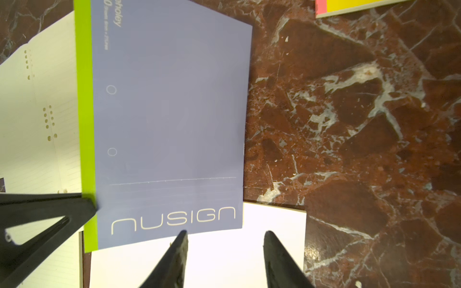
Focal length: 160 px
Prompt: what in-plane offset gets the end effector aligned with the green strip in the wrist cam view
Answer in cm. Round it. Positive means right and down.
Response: (-11, -10)

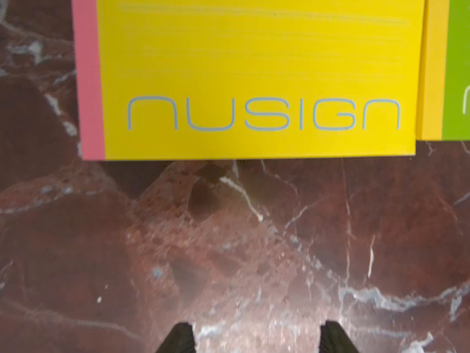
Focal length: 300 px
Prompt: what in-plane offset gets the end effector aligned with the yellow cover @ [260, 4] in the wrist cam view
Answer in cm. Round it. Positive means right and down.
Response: (+0, -9)

